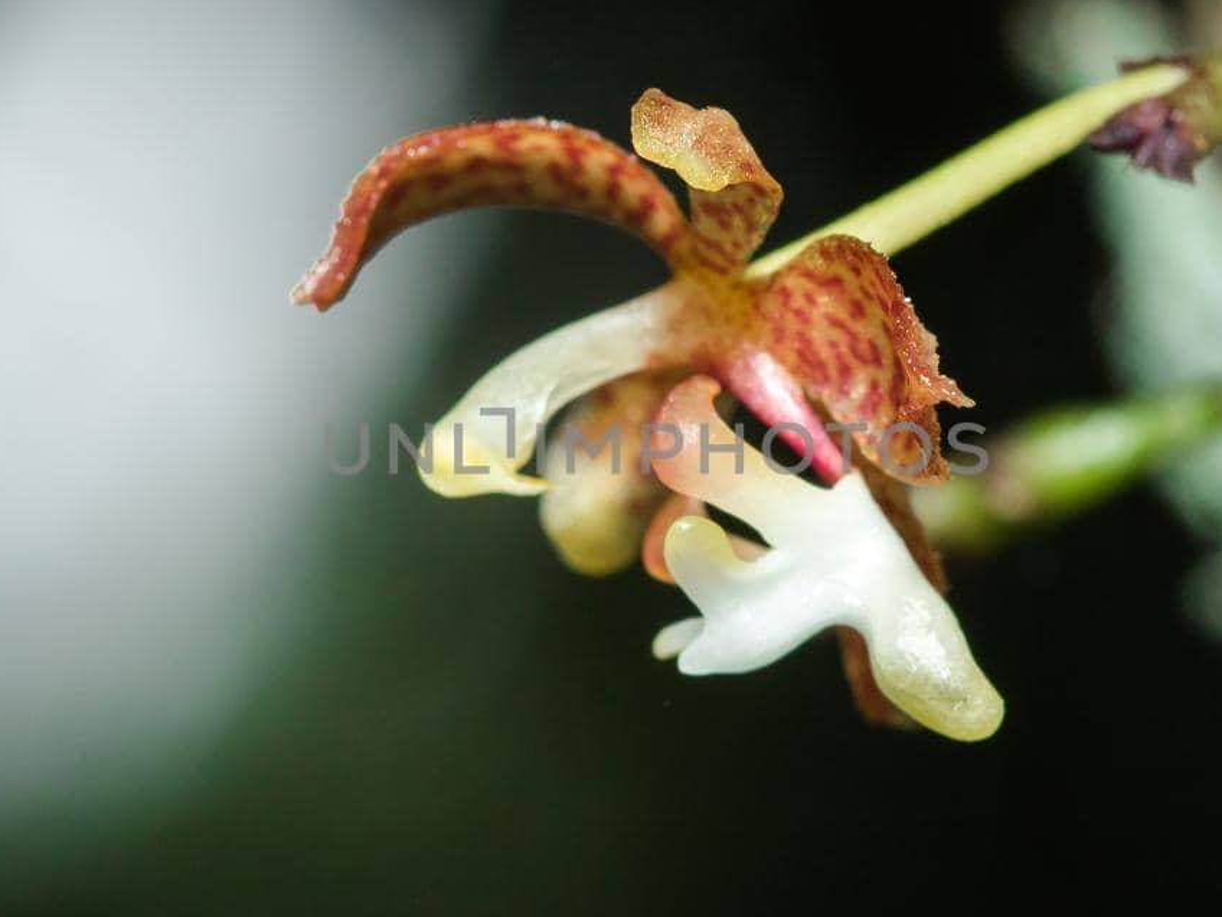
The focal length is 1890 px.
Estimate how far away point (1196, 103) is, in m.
0.035
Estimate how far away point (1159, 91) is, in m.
0.035
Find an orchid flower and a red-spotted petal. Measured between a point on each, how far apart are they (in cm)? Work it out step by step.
Orchid flower: pixel (666, 402), depth: about 3.7 cm
Red-spotted petal: pixel (490, 185), depth: about 3.4 cm
Difference in the image plane: about 0.5 cm
Depth difference = 3.7 - 3.4 = 0.3 cm
Straight-line distance = sqrt(difference in the image plane^2 + depth difference^2) = sqrt(0.5^2 + 0.3^2) = 0.6 cm
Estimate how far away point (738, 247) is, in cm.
3.6
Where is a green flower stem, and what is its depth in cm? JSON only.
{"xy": [984, 165], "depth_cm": 3.5}
